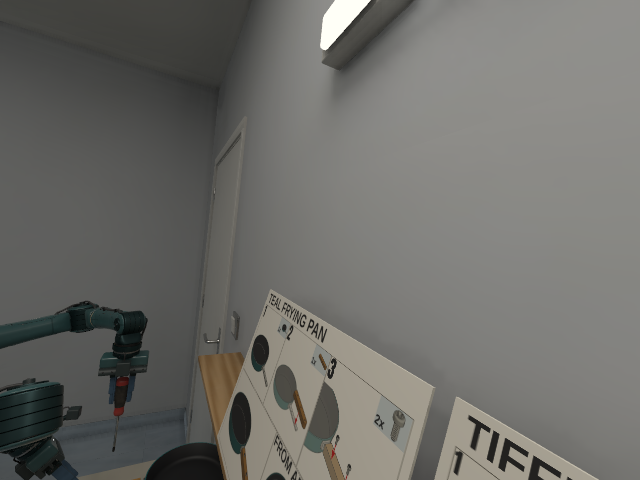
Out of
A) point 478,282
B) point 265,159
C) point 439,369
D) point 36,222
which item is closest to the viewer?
point 478,282

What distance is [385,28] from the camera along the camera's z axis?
434 millimetres

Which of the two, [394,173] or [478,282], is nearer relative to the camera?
[478,282]

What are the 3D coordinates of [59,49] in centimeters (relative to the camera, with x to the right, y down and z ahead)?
(-172.7, -126.3, 191.9)

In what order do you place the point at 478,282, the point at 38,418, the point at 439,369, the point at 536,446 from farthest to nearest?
the point at 38,418
the point at 439,369
the point at 478,282
the point at 536,446

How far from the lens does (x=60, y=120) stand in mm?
1935

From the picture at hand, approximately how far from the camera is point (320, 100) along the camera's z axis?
0.615m

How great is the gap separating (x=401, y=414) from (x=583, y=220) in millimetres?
205

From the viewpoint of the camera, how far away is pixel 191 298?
234.9 cm

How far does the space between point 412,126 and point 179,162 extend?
7.584 ft

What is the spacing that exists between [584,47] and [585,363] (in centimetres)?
22.8

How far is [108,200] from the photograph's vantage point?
2.072m

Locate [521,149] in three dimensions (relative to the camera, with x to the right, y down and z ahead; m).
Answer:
(0.172, -0.077, 0.247)

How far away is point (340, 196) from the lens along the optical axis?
1.656 ft

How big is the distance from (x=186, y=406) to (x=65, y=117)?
2.295 metres

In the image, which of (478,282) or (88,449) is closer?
(478,282)

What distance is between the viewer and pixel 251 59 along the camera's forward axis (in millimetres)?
1311

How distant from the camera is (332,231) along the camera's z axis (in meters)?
0.518

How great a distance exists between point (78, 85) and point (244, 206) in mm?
1818

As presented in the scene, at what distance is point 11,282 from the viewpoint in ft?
6.082

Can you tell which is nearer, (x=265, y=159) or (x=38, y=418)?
(x=38, y=418)

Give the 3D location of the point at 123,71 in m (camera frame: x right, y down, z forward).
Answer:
(-1.415, -1.213, 2.084)

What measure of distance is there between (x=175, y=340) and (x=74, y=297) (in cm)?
74.4
